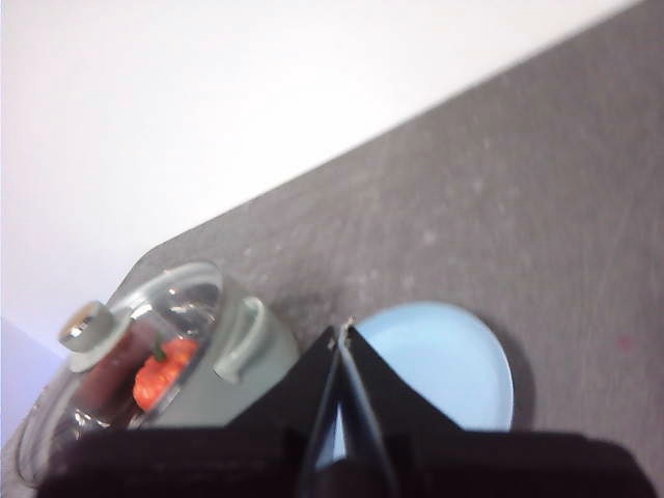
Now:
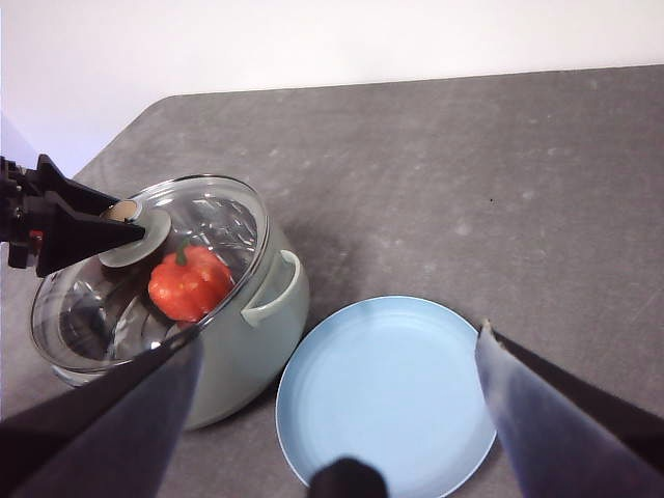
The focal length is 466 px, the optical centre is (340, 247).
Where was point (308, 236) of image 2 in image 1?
[291, 304]
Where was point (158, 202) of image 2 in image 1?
[132, 314]
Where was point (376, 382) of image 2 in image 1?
hidden
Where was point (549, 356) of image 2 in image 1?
[548, 309]
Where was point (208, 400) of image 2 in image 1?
hidden
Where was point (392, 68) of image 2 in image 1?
[332, 144]
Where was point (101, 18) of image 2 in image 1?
[74, 201]
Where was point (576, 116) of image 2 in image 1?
[499, 110]
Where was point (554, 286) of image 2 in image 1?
[529, 247]
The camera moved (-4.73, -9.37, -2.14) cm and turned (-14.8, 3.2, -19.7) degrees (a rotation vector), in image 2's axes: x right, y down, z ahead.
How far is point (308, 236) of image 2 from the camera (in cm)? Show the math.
Same point in image 1: (291, 304)
Lens distortion: small
With the camera's turn undone = (291, 304) rotated by (14.8, -3.2, 19.7) degrees = (269, 160)
Parallax in y = 160 − 236 = -76 px
Pixels from centre = 160 − 247 = -87 px
Depth = (focal length × move down − pixels from centre × move ahead) / parallax = (466 × (-9.37) − (-87) × (-2.14)) / (-76) = (-4366.42 − 186.18) / (-76) = -4552.6 / (-76) = 59.9 cm
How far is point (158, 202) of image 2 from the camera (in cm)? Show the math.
Same point in image 1: (132, 314)
Lens distortion: small
With the camera's turn undone = (132, 314) rotated by (14.8, -3.2, 19.7) degrees = (107, 113)
Parallax in y = 113 − 202 = -89 px
Pixels from centre = 113 − 247 = -134 px
Depth = (focal length × move down − pixels from centre × move ahead) / parallax = (466 × (-9.37) − (-134) × (-2.14)) / (-89) = (-4366.42 − 286.76) / (-89) = -4653.18 / (-89) = 52.3 cm
